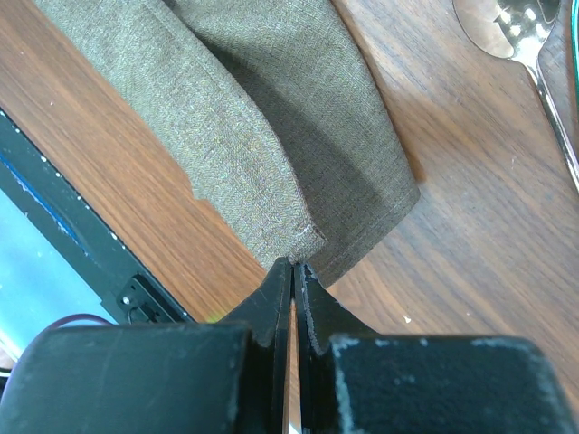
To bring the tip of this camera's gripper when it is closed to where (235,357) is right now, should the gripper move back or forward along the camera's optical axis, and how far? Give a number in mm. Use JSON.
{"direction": "back", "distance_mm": 115}

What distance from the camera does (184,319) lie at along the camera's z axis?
0.393 m

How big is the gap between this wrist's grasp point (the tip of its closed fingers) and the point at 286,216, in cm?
2.4

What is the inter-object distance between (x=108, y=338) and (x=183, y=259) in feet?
1.093

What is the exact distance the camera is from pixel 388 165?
21.0 cm

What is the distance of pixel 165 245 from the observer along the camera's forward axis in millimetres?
356

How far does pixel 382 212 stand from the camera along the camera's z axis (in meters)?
0.216

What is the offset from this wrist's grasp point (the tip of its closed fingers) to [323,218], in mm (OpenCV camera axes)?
(17, -20, 63)

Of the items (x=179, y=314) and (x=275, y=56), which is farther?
(x=179, y=314)

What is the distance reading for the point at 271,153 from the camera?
0.541 ft

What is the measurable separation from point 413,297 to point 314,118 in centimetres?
14.3

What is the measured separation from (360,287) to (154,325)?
24.7 cm

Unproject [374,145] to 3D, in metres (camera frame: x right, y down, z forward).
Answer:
(0.046, -0.045, 0.208)

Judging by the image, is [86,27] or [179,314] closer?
[86,27]

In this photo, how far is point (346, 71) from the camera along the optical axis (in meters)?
0.202

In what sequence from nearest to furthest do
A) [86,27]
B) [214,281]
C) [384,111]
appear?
[384,111]
[86,27]
[214,281]

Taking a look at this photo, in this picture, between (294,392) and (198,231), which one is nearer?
(294,392)

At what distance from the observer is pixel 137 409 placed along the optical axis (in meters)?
0.030

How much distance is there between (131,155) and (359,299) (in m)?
0.237

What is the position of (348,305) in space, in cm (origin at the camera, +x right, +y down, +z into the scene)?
(4.1, 6.6, 28.3)

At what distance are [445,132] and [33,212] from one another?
1.543 ft

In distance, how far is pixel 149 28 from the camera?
0.210 metres

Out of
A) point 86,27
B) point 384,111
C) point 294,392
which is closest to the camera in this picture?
point 294,392

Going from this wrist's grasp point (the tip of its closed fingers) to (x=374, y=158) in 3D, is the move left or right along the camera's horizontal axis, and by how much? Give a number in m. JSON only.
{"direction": "right", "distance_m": 0.047}

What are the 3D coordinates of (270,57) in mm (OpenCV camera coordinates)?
(-16, -100, 213)

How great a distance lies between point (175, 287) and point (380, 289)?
0.734 feet

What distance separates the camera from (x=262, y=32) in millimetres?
208
